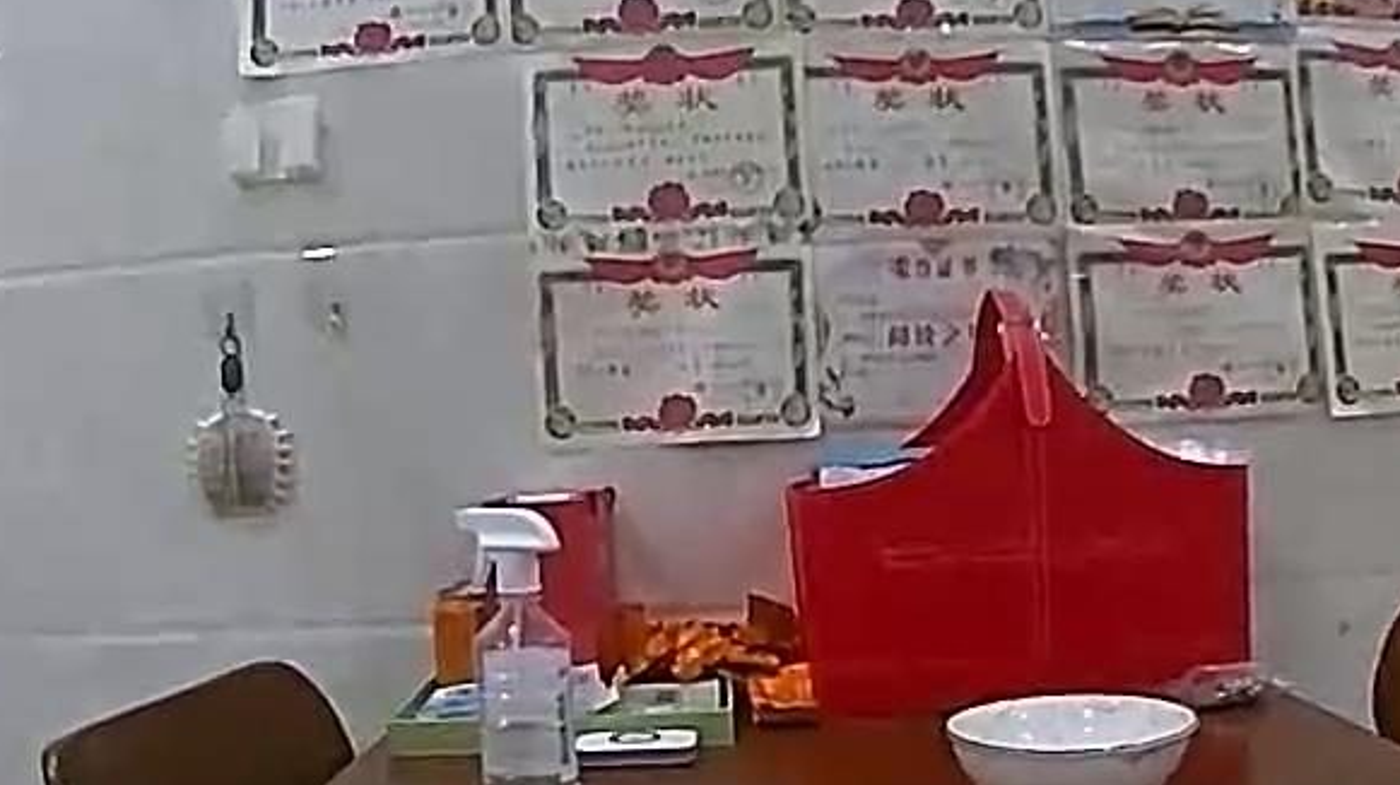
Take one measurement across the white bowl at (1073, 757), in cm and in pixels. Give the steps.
Physical size ≈ 14.8 cm
Edge pixels: (959, 768), (1183, 756)
Apparent size = sqrt((1183 - 959)^2 + (768 - 756)^2) = 224 px
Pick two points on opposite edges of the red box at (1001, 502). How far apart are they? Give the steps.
Physical size ≈ 42.4 cm
Edge pixels: (789, 524), (1247, 477)
Apparent size = sqrt((1247 - 789)^2 + (524 - 477)^2) = 460 px
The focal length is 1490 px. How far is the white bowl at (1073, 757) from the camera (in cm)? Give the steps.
Distance = focal length * physical size / apparent size = 1490 * 14.8 / 224 = 98.4 cm
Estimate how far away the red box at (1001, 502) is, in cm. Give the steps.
Distance = focal length * physical size / apparent size = 1490 * 42.4 / 460 = 137.3 cm
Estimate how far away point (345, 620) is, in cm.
152.9
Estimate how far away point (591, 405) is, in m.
1.509
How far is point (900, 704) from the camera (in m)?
1.313
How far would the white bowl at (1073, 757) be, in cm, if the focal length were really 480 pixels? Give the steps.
Distance = focal length * physical size / apparent size = 480 * 14.8 / 224 = 31.7 cm
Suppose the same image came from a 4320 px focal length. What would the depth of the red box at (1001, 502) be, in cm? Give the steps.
Distance = focal length * physical size / apparent size = 4320 * 42.4 / 460 = 398.2 cm
